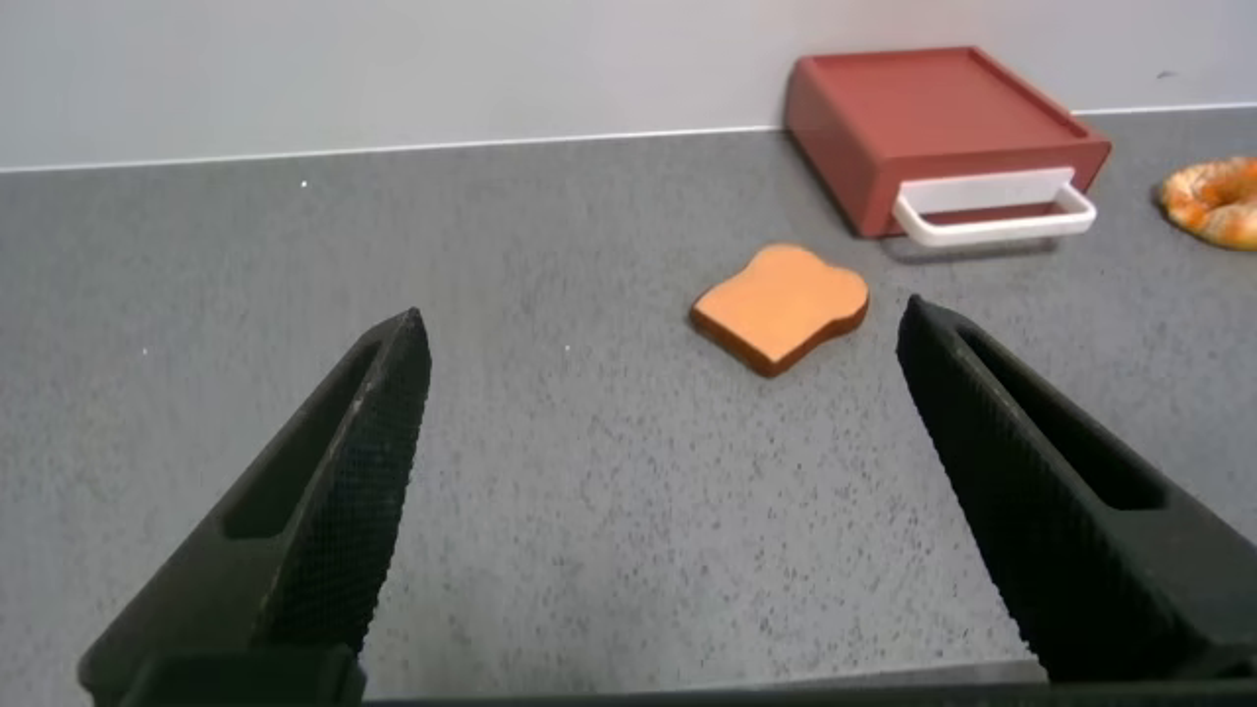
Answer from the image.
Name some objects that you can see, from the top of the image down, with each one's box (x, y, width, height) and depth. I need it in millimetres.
red box: [786, 47, 326, 191], 543 mm
orange toy pretzel: [1161, 157, 96, 92], 550 mm
toy bread slice: [691, 244, 177, 133], 460 mm

